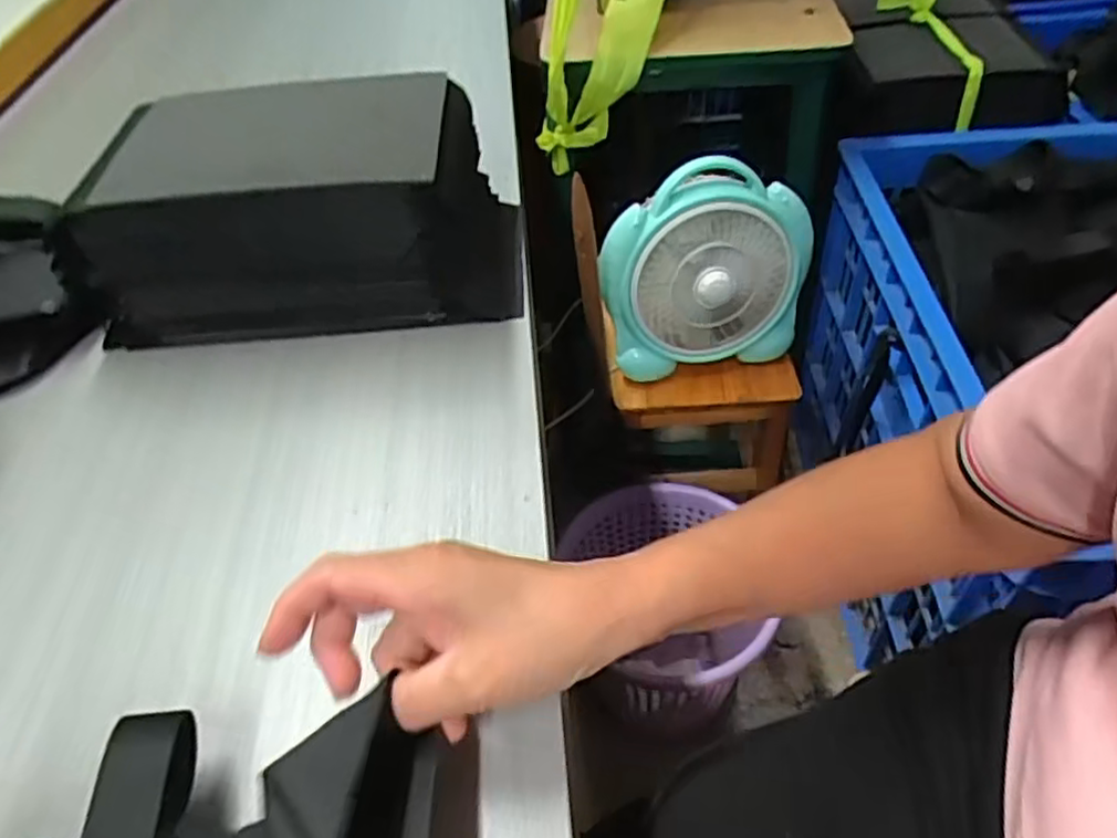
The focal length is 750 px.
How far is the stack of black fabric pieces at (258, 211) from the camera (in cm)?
55.4
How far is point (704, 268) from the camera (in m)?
0.811
